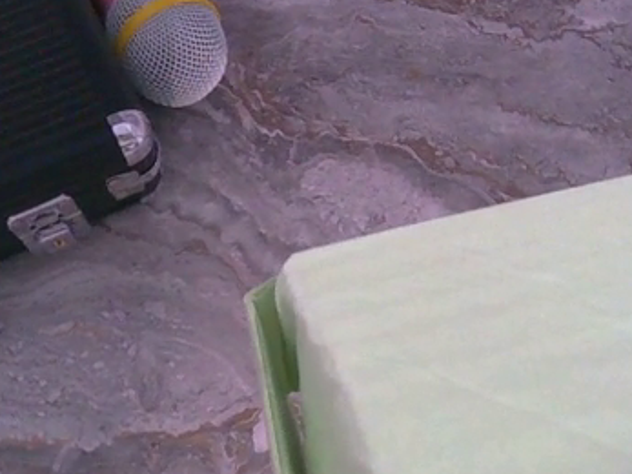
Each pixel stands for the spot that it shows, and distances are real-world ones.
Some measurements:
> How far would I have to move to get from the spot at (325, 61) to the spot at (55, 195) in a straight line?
About 15.6 cm
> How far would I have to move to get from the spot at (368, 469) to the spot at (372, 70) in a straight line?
About 31.7 cm
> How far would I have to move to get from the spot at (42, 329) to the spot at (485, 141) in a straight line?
About 22.9 cm
